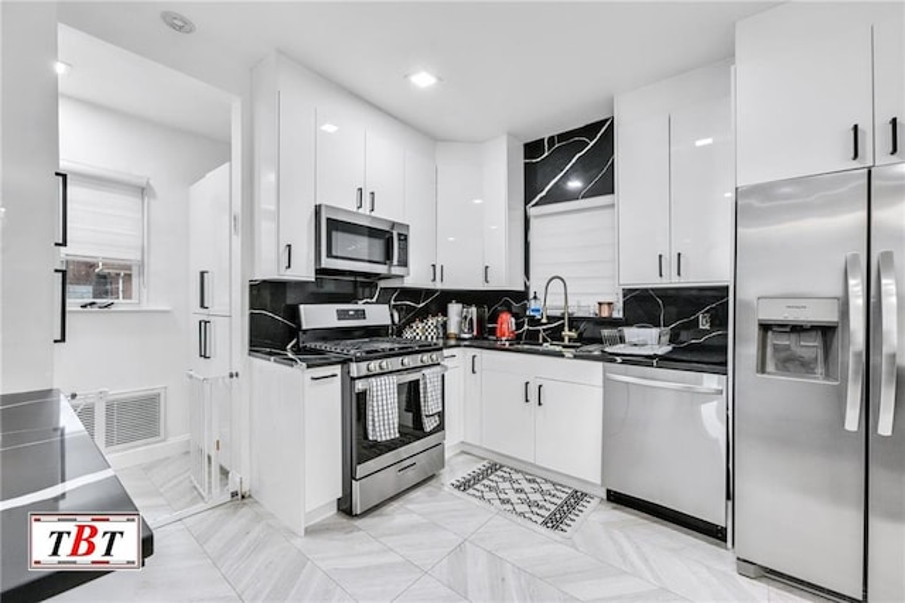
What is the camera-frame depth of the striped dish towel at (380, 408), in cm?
239.8
